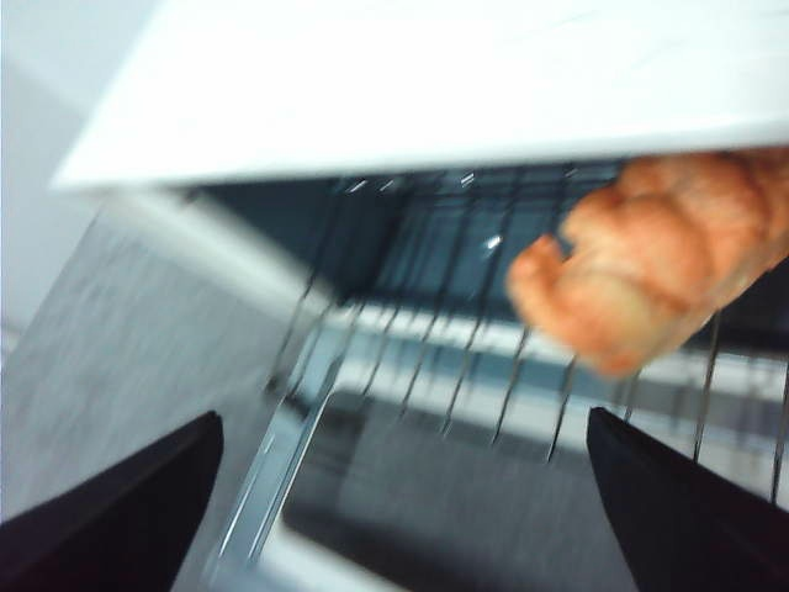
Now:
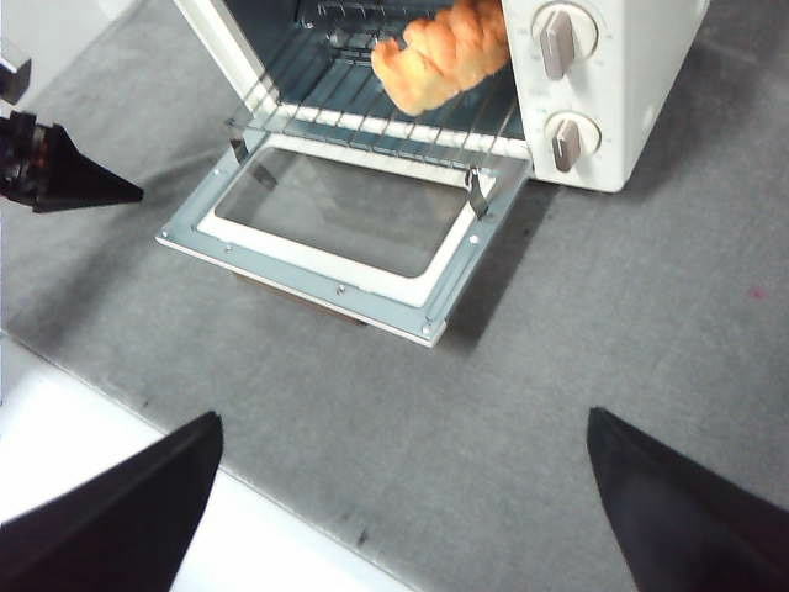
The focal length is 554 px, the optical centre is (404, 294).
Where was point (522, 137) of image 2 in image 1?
out of view
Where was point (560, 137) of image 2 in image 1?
out of view
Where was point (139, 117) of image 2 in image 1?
[168, 323]
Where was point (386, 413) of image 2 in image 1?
out of view
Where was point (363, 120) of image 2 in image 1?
[487, 333]
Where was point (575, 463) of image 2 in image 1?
out of view
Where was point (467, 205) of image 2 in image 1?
hidden
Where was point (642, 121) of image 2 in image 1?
out of view
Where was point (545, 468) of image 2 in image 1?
out of view
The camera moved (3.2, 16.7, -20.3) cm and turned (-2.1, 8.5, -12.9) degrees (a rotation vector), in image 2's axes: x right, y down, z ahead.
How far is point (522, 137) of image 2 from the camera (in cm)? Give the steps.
Match in image 1: out of view, so can't triangulate
Depth ≈ 40.2 cm
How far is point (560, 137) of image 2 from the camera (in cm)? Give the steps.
Match in image 1: out of view, so can't triangulate
Depth ≈ 34.9 cm
